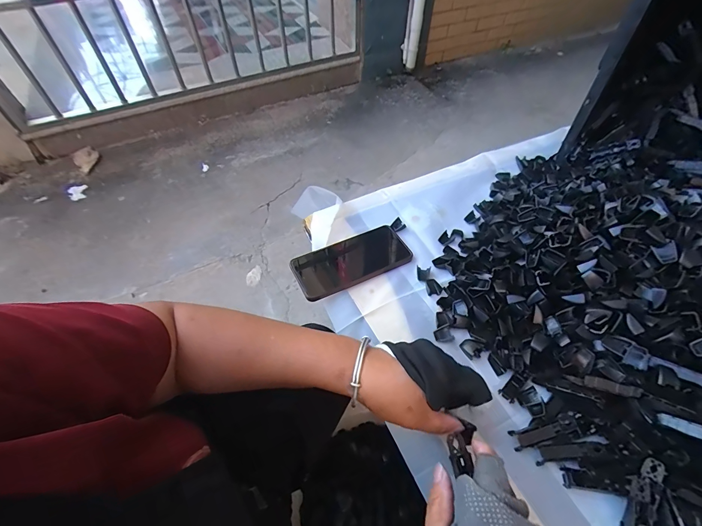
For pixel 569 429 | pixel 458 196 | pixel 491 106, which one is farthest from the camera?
pixel 491 106

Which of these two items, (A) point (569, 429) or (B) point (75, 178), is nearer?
(A) point (569, 429)

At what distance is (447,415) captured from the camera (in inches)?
12.37

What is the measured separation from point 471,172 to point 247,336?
19.45 inches

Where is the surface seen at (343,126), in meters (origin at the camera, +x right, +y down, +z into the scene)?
(-0.034, -0.616, 1.531)

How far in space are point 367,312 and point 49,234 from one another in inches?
51.15

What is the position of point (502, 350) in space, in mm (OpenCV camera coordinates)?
(177, 102, 398)

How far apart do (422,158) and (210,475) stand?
1399mm

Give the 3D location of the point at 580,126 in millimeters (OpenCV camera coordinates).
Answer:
(377, -224, 558)

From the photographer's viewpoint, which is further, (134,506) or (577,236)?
(577,236)

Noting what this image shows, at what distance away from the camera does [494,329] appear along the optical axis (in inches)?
16.12

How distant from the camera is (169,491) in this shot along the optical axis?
0.733 feet

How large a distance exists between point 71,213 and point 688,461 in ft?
5.479

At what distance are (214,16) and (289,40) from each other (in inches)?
34.65

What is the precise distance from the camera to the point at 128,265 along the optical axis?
1.079 m

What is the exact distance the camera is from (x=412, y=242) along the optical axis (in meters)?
0.519

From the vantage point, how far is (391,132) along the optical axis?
4.882 ft

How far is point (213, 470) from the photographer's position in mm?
263

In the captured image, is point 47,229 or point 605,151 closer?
point 605,151

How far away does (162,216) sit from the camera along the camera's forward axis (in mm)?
1214

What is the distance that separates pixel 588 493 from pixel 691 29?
0.716 m

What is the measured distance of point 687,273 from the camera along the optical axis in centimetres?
34.9

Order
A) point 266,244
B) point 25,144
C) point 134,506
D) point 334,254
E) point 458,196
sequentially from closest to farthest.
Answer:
point 134,506 < point 334,254 < point 458,196 < point 266,244 < point 25,144
